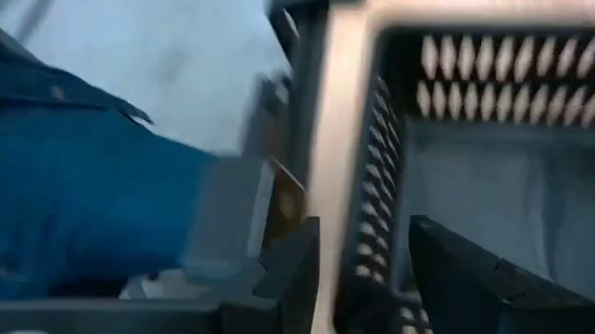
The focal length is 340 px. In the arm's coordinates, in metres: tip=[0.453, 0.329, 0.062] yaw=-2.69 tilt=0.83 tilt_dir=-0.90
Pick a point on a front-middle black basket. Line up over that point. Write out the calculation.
Front-middle black basket: at (519, 179)
Going straight down, the gripper lands at: (363, 229)
Offset right in the image ≈ 0.065 m
Offset up in the image ≈ 0.032 m
Image right, in the arm's axes = (cos(yaw), sin(yaw)) = (cos(-2.69), sin(-2.69)) = (-0.900, -0.436)
Image up, in the arm's axes = (-sin(yaw), cos(yaw)) = (0.436, -0.900)
Move = offset right * image right + offset up * image up = 0.065 * (-0.900, -0.436) + 0.032 * (0.436, -0.900) = (-0.045, -0.057) m
Target = tip + move = (0.453, 0.329) + (-0.045, -0.057) = (0.408, 0.272) m
Length of the move = sqrt((-0.045)^2 + (-0.057)^2) = 0.073 m
Lined up before moving (within 0.02 m)? 0.073 >= 0.02, so no
